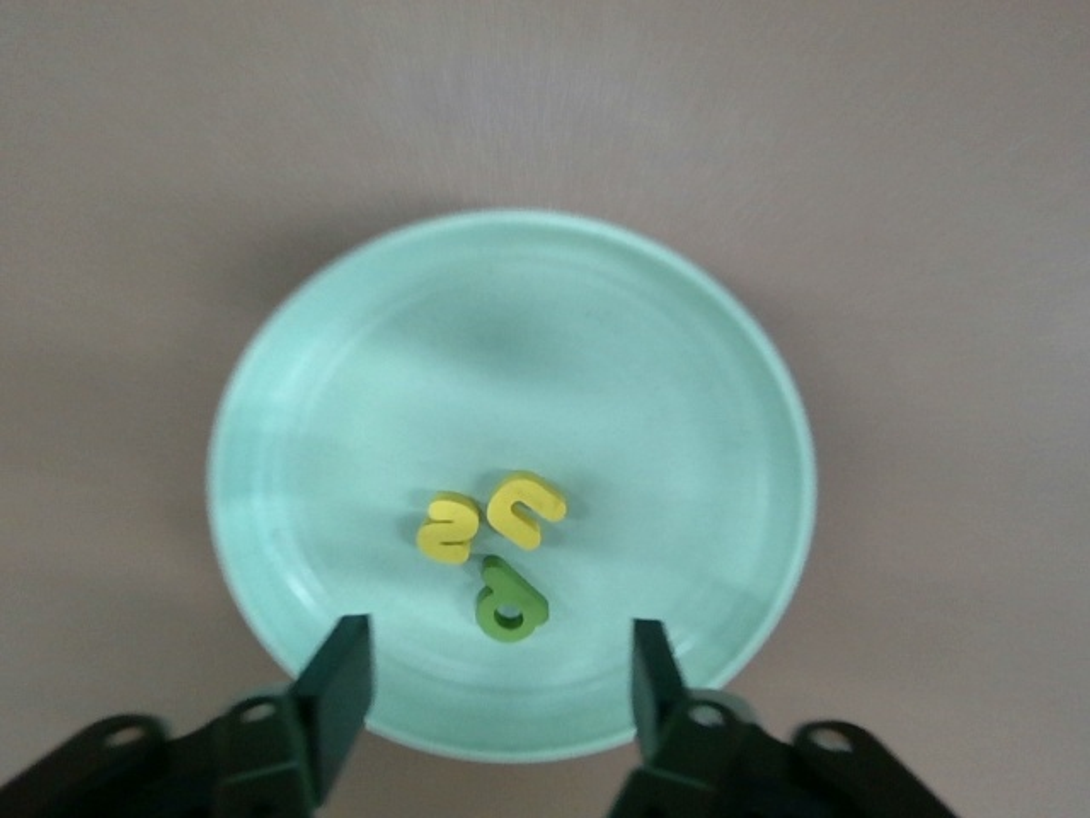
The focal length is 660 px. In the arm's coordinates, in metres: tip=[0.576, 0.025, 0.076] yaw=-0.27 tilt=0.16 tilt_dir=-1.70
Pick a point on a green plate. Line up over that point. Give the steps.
Green plate: pixel (474, 348)
Where the gripper would land: (512, 519)
Gap right in the image ≈ -0.011 m
Gap up in the image ≈ 0.062 m
Image right, in the arm's axes = (cos(yaw), sin(yaw)) = (cos(-0.27), sin(-0.27)) = (0.964, -0.267)
Image up, in the arm's axes = (-sin(yaw), cos(yaw)) = (0.267, 0.964)
Move = gap right · image right + gap up · image up = -0.011 · (0.964, -0.267) + 0.062 · (0.267, 0.964) = (0.006, 0.063) m
Target = tip + move = (0.576, 0.025) + (0.006, 0.063) = (0.582, 0.088) m
Distance to move = √(0.006² + 0.063²) = 0.063 m
Already lined up (within 0.02 m)? 0.063 ≥ 0.02, so no
